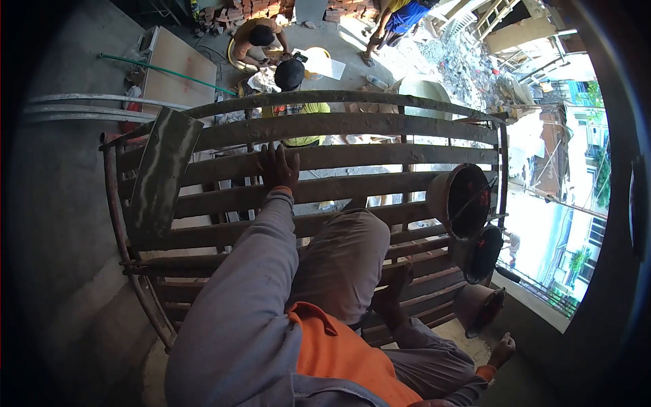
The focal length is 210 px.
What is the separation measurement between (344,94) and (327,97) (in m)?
0.052

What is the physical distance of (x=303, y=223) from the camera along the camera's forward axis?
60.2 centimetres

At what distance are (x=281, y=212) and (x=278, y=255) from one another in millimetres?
149

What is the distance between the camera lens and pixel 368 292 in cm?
43.0

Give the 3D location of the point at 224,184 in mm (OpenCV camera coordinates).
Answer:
(-976, -224, 1773)

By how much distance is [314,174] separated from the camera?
2237 millimetres

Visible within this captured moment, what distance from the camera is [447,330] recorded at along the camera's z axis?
1.061 m

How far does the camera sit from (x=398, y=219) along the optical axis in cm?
68.3

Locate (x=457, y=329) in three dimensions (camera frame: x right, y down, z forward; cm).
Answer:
(90.0, 84.8, 106.3)

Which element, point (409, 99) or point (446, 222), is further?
point (409, 99)

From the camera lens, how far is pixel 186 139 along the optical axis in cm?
47.4

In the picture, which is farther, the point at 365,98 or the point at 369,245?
the point at 365,98

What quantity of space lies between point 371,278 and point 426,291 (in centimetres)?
51.2

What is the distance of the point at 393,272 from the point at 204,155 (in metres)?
1.818

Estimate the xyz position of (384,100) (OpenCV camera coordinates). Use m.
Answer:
(0.181, -0.348, 0.589)

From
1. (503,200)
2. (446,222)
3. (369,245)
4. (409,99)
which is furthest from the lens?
(503,200)

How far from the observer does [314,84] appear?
214.7 cm

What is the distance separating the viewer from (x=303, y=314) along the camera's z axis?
266mm

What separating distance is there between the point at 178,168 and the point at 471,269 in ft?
3.375

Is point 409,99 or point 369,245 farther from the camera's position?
point 409,99

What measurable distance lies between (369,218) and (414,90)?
214.8cm

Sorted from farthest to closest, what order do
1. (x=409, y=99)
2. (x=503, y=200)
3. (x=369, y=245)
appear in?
1. (x=503, y=200)
2. (x=409, y=99)
3. (x=369, y=245)

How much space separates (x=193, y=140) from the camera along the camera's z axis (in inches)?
19.26
